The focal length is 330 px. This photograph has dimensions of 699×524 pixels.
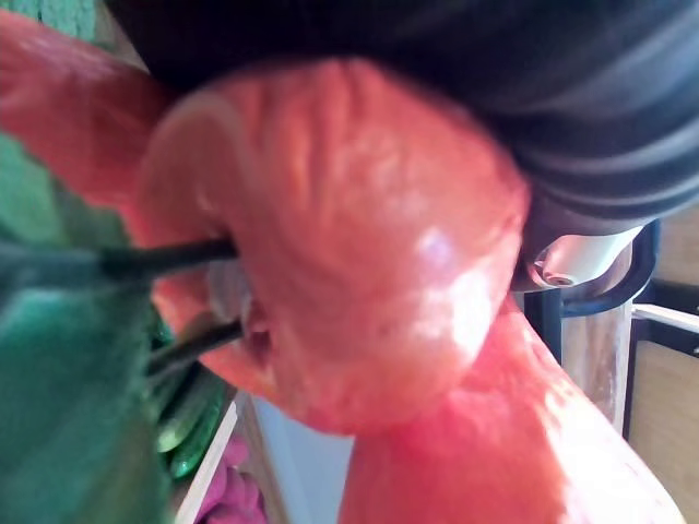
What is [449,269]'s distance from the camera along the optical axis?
52 millimetres

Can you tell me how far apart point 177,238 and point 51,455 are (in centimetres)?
3.5

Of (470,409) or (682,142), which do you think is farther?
(470,409)

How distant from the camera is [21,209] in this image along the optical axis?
61 mm

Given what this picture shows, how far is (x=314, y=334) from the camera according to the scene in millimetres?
55

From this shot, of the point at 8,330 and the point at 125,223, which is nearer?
the point at 8,330

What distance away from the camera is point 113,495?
54 millimetres

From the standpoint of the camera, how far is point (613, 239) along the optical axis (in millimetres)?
71

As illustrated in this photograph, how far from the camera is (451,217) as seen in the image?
50 millimetres

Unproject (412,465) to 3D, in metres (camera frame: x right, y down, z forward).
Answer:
(0.010, 0.036, 0.062)

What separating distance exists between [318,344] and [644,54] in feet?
0.181

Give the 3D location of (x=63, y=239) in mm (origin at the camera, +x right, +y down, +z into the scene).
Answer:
(-58, -7, 65)

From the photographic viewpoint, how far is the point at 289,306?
54mm

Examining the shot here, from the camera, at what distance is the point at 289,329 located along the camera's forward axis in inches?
2.21

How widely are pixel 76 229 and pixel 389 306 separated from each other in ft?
0.203

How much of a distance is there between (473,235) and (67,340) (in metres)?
0.058

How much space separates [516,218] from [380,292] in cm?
2.7

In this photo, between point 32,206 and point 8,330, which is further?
point 32,206

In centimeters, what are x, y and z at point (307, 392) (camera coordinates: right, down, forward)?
(-0.9, 2.2, 6.1)

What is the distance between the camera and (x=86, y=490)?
0.043 meters

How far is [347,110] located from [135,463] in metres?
0.072
